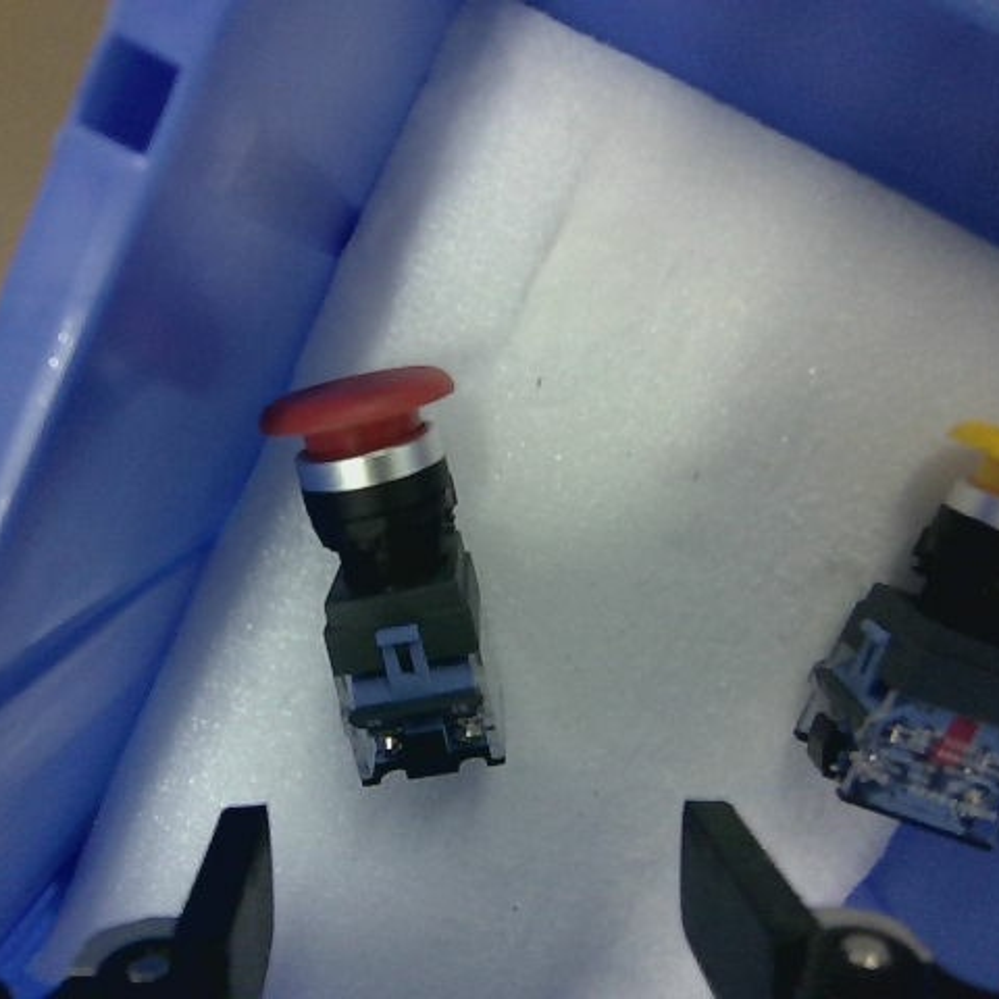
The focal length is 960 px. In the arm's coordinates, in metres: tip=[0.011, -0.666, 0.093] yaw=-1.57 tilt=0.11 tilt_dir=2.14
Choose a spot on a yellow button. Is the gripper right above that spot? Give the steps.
Yellow button: at (962, 644)
Spot straight below the gripper: (473, 768)
Offset right in the picture ≈ 0.092 m
Offset up in the picture ≈ 0.026 m
Picture right, in the arm's axes = (cos(yaw), sin(yaw)) = (cos(-1.57), sin(-1.57)) = (0.001, -1.000)
Picture up, in the arm's axes = (-sin(yaw), cos(yaw)) = (1.000, 0.001)
Move = offset right * picture right + offset up * picture up = 0.092 * (0.001, -1.000) + 0.026 * (1.000, 0.001) = (0.026, -0.092) m
Target = tip + move = (0.011, -0.666) + (0.026, -0.092) = (0.037, -0.758) m
Length of the move = sqrt(0.026^2 + (-0.092)^2) = 0.096 m
Lined up (within 0.02 m)? 0.096 >= 0.02, so no
